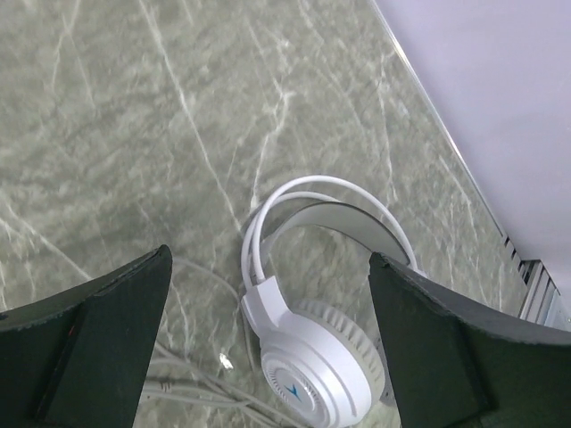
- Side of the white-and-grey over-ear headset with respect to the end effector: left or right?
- Right
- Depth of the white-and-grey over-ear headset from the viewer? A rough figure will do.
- 24 cm
